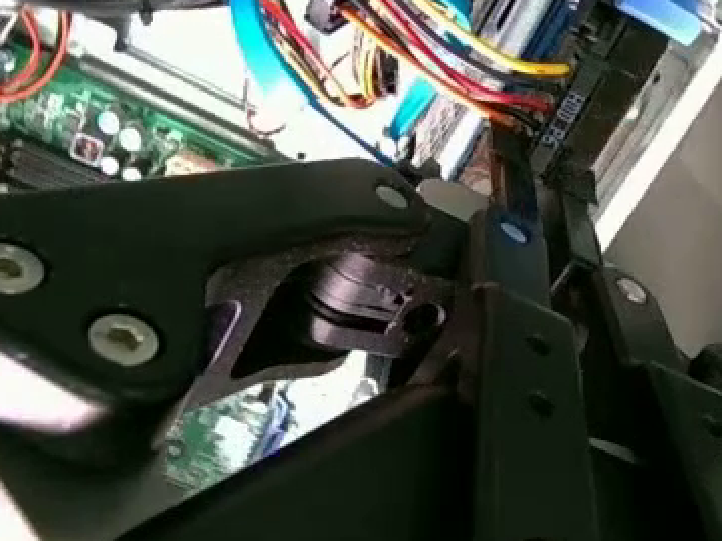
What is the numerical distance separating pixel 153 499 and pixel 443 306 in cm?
5.4

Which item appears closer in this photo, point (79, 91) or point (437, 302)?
point (437, 302)

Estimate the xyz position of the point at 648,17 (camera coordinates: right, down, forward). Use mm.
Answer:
(56, -49, 147)

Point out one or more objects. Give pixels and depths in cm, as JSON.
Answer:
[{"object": "disk", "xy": [606, 17], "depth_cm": 15.8}]

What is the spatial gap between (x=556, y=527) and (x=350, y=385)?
0.305 metres

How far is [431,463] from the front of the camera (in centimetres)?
8.2

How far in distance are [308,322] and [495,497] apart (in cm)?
5.0

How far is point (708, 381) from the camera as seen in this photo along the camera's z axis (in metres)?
0.114

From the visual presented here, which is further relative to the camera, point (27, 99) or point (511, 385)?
point (27, 99)

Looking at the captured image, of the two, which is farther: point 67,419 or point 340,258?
point 340,258

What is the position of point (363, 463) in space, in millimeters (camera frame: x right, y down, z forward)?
(0, 19, 79)

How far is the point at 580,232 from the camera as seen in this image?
0.451 ft

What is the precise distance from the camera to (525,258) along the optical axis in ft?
0.376

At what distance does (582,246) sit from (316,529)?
7.9 cm

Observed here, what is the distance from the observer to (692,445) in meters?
0.086

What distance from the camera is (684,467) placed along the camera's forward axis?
0.082 metres

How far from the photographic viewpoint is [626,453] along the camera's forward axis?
9.3 cm

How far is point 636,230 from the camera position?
0.308 m
